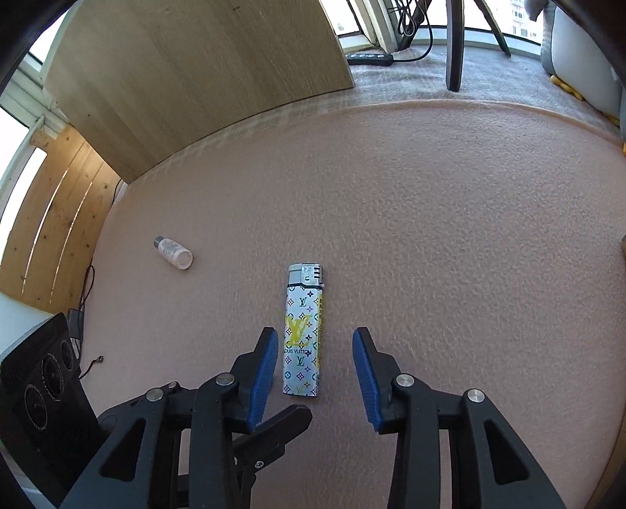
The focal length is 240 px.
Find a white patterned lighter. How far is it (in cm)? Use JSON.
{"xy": [302, 333], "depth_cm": 13.7}
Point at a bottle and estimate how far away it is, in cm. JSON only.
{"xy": [174, 253], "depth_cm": 20.4}
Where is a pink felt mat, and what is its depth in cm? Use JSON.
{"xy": [450, 243], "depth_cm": 12.8}
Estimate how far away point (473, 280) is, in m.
0.12
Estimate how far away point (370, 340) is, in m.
0.10
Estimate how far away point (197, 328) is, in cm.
18.6
